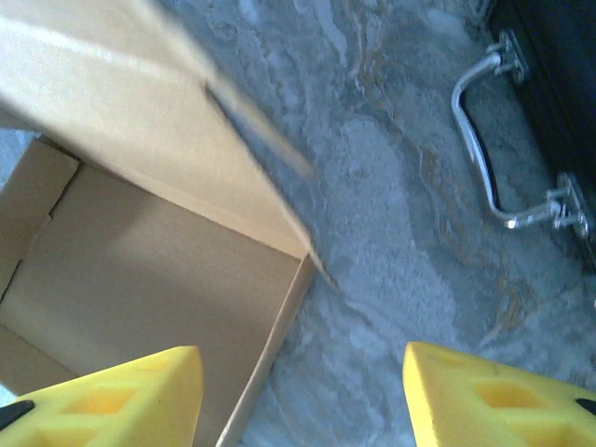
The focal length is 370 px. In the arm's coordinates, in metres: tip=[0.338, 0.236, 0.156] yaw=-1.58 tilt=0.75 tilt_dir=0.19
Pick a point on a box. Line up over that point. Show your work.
Box: at (150, 239)
Spot straight below the gripper: (343, 343)
Offset right in the image ≈ -0.136 m
Offset up in the image ≈ 0.074 m
Image right, in the arm's axes = (cos(yaw), sin(yaw)) = (cos(-1.58), sin(-1.58)) = (-0.009, -1.000)
Image up, in the arm's axes = (-sin(yaw), cos(yaw)) = (1.000, -0.009)
Move = offset right × image right + offset up × image up = -0.136 × (-0.009, -1.000) + 0.074 × (1.000, -0.009) = (0.075, 0.135) m
New position = tip + move = (0.338, 0.236) + (0.075, 0.135) = (0.413, 0.371) m
Distance to move = √(0.075² + 0.135²) = 0.154 m
Lined up before the move (within 0.02 m)? 0.154 ≥ 0.02, so no
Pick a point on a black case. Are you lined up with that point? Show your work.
Black case: at (553, 30)
Spot straight below the gripper: (343, 343)
Offset right in the image ≈ 0.118 m
Offset up in the image ≈ 0.150 m
Image right, in the arm's axes = (cos(yaw), sin(yaw)) = (cos(-1.58), sin(-1.58)) = (-0.009, -1.000)
Image up, in the arm's axes = (-sin(yaw), cos(yaw)) = (1.000, -0.009)
Move = offset right × image right + offset up × image up = 0.118 × (-0.009, -1.000) + 0.150 × (1.000, -0.009) = (0.149, -0.119) m
New position = tip + move = (0.338, 0.236) + (0.149, -0.119) = (0.487, 0.117) m
Distance to move = √(0.149² + (-0.119)²) = 0.191 m
Lined up (within 0.02 m)? 0.191 ≥ 0.02, so no
